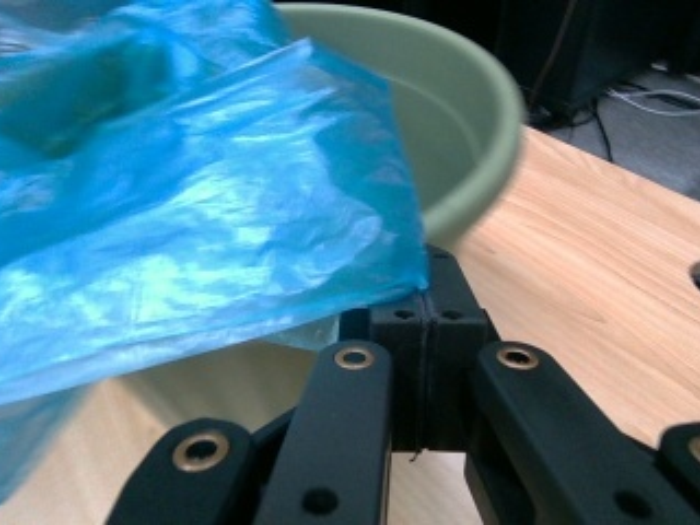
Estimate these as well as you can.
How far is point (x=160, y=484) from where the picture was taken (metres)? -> 0.052 m.
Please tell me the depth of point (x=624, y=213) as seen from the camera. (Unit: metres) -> 0.419 m.
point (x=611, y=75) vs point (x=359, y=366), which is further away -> Point (x=611, y=75).
